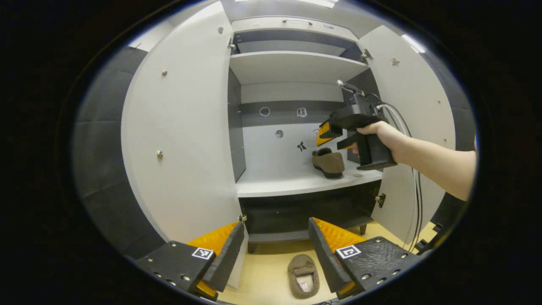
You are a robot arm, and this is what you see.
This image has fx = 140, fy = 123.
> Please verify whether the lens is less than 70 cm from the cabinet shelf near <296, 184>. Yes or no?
Yes.
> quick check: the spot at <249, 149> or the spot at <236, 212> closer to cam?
spot at <236, 212>
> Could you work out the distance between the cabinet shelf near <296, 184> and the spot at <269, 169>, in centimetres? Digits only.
20.2
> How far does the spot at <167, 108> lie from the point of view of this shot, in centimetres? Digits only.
10.0
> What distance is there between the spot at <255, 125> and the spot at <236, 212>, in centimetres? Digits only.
39.1
